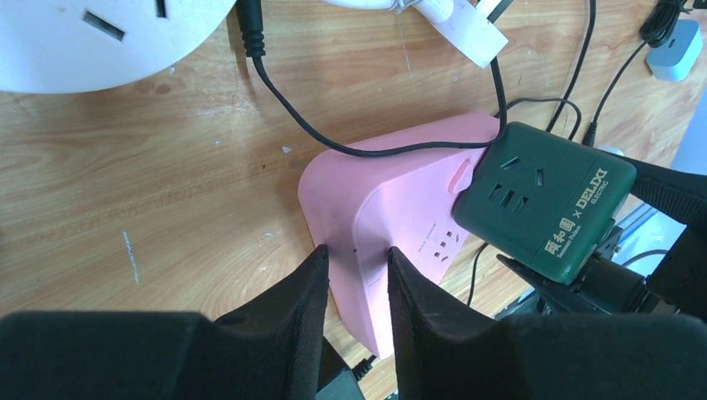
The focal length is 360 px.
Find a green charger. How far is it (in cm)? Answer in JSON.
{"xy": [539, 204], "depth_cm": 15.5}
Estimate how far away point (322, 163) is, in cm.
14.5
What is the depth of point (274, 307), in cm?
8.0
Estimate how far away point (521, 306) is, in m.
0.410
